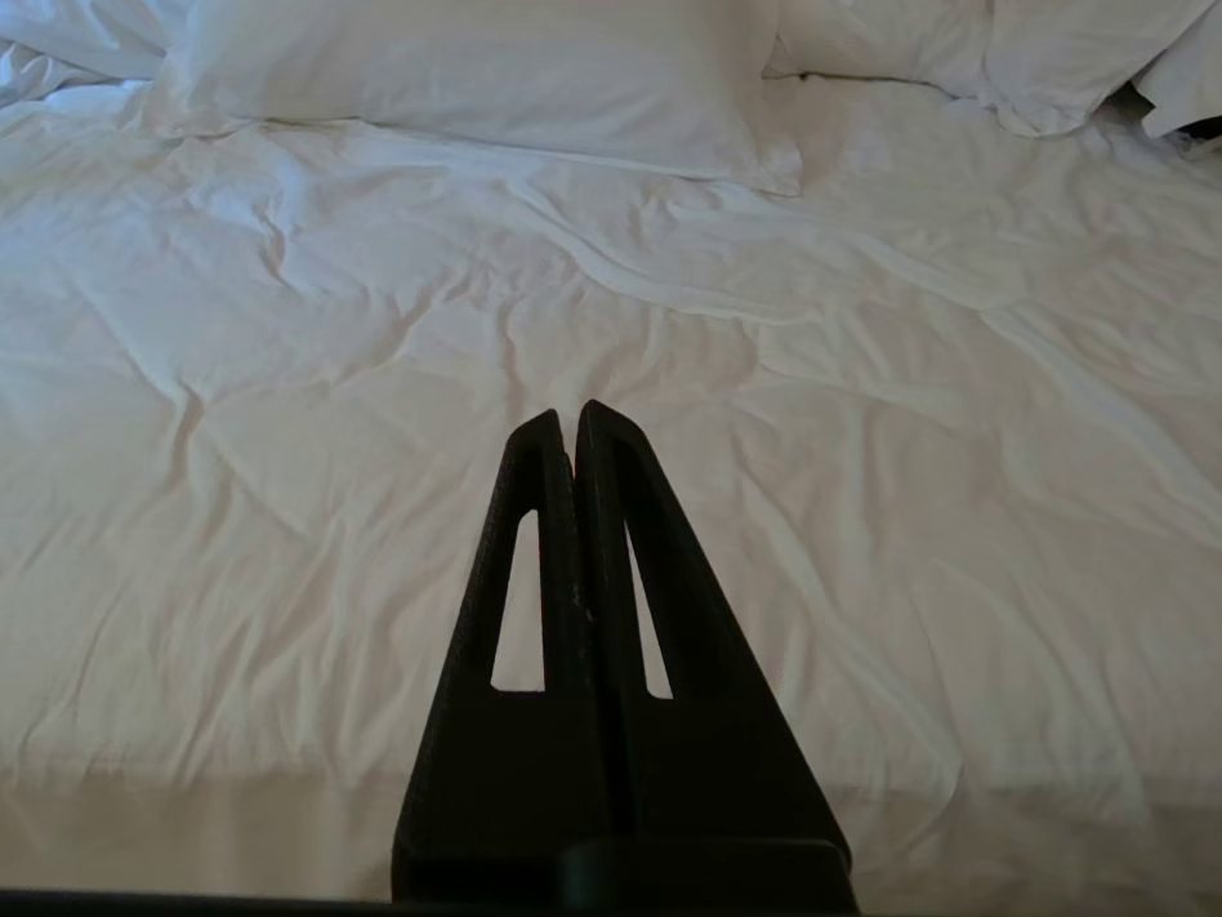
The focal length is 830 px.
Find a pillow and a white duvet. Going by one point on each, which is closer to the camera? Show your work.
Pillow: at (612, 79), depth ≈ 93.2 cm
White duvet: at (90, 427), depth ≈ 62.9 cm
Depths: 62.9 < 93.2
Closer: white duvet
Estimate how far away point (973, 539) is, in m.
0.524
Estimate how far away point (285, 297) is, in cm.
76.2
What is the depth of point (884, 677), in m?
0.464
